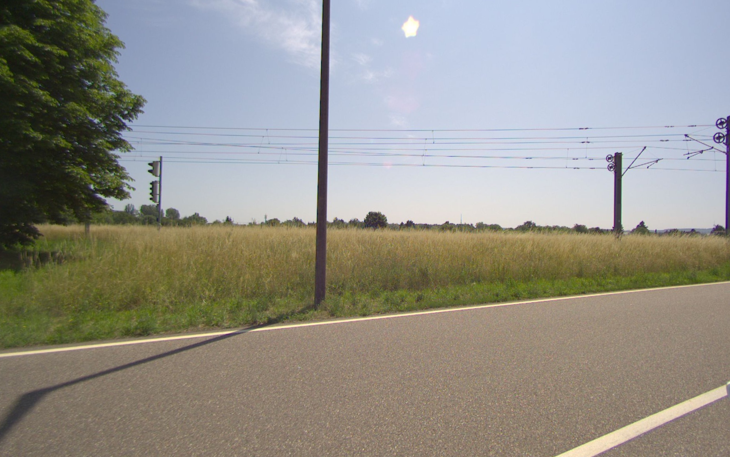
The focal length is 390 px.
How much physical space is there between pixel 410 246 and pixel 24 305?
9.61m

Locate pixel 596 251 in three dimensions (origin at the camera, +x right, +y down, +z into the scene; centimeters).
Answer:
(845, 80, 1401)

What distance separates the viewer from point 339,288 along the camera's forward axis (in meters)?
8.56

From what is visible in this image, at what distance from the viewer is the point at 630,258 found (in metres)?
13.6

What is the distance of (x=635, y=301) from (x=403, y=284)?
4875 millimetres

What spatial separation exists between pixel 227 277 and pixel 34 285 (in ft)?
12.6

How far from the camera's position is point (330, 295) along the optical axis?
6.97 meters

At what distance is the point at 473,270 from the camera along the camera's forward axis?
10421 millimetres

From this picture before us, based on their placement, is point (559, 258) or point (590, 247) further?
point (590, 247)

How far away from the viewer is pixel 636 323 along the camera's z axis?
6.06 metres

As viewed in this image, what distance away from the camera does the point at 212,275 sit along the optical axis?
26.8 ft

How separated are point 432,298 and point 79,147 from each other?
11.1m

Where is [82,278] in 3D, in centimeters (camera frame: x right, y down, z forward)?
(-527, 91, 731)

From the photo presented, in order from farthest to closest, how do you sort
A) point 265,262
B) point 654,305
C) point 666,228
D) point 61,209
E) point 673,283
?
point 666,228 > point 61,209 > point 673,283 > point 265,262 > point 654,305

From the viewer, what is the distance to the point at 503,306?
729 centimetres

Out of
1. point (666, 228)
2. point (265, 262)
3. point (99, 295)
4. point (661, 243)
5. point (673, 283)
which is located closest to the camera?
point (99, 295)

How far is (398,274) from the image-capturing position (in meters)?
9.25

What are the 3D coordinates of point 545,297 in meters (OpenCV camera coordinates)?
(3.86, 1.42, 8.21)

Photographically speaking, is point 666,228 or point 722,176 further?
point 722,176

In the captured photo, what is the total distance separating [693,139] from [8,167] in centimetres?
3132

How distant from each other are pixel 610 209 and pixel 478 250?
23.1 metres

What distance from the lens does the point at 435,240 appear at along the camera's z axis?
12675 mm

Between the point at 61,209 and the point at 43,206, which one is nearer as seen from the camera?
the point at 43,206
